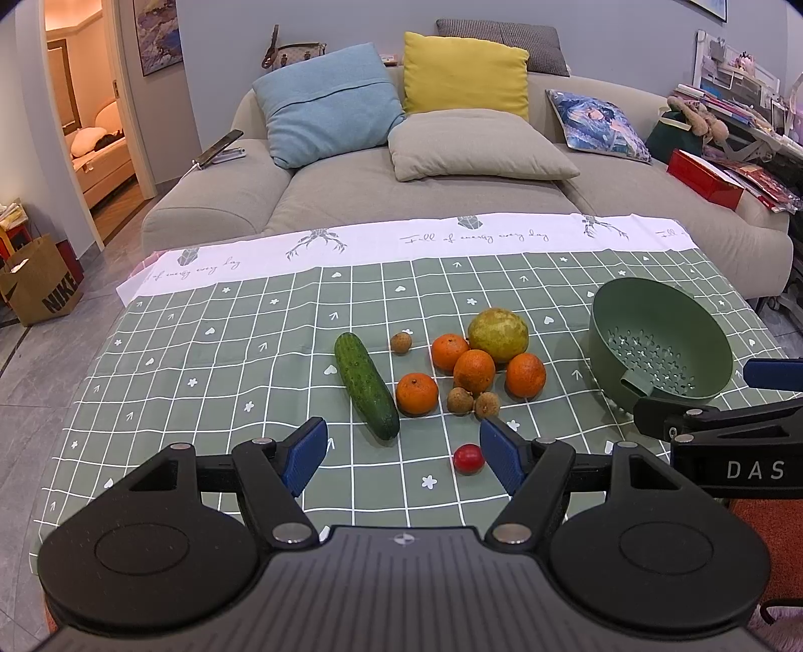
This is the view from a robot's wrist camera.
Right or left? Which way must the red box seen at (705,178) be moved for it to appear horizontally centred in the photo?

left

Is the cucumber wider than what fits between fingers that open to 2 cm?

yes

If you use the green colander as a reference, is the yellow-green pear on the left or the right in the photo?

left

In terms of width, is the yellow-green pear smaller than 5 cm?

no

